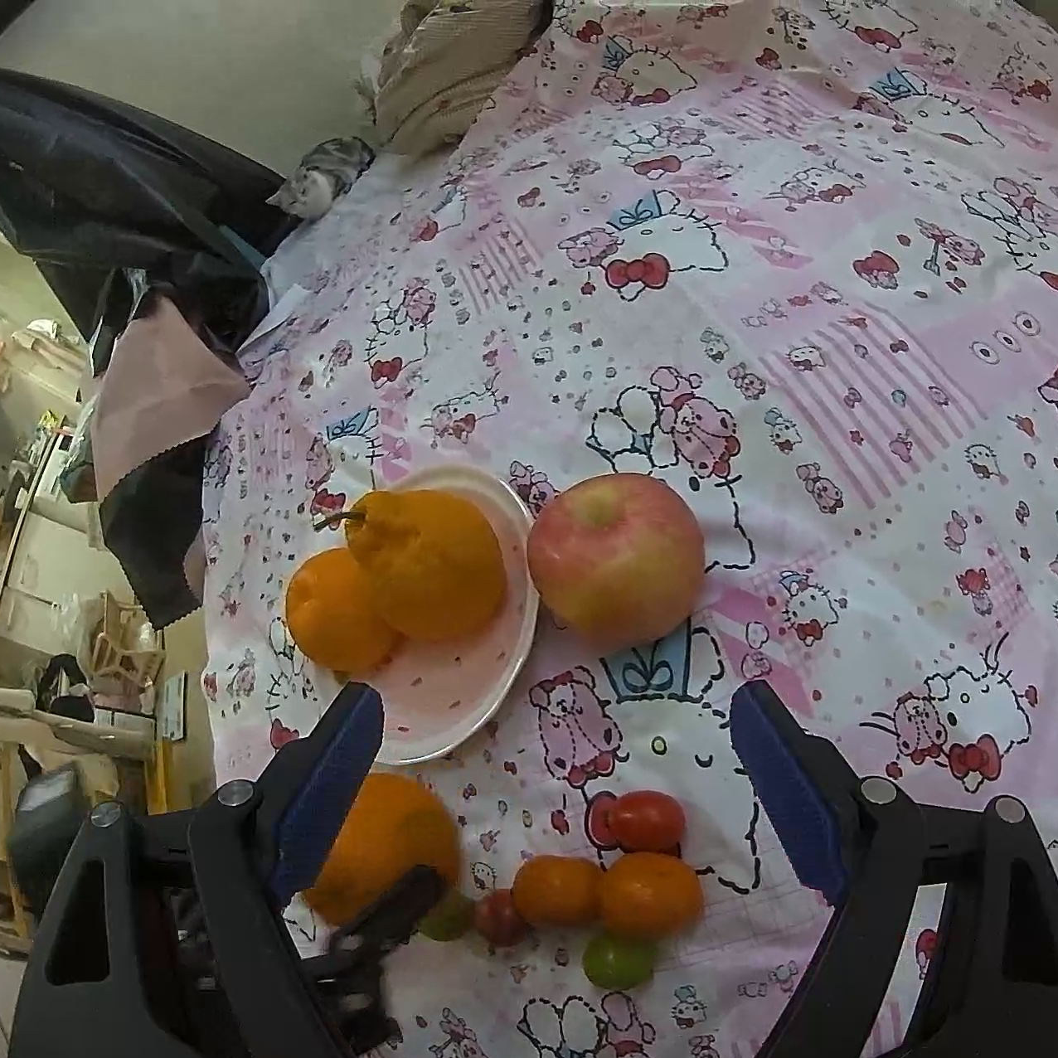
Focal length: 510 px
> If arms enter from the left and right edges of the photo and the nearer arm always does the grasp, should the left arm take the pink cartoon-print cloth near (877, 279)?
No
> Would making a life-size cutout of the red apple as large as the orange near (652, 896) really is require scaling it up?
No
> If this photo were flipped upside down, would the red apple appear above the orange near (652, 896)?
No
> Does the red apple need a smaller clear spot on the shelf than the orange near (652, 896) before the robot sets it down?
No
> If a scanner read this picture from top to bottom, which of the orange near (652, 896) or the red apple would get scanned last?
The orange
